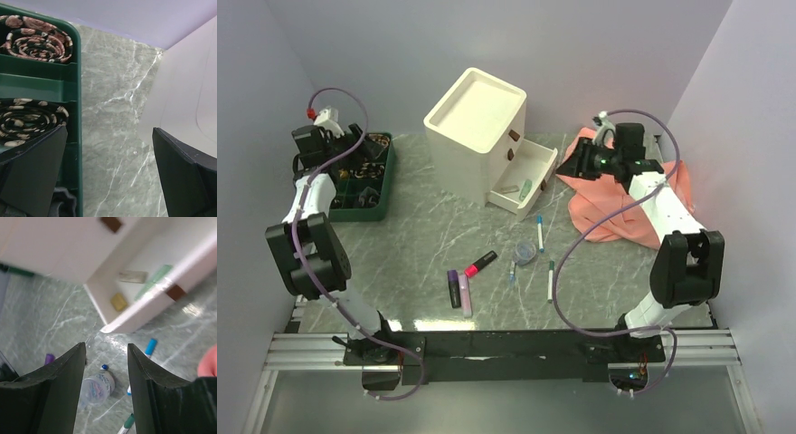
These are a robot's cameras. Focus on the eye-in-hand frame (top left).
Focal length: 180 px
Distance the end effector must still advance to draw level with the patterned rolls at 30,38? Answer in meters. 0.18m
How big is the sideways gap from the hand to the patterned rolls at 30,38, and which way? Answer in meters. left: 0.13m
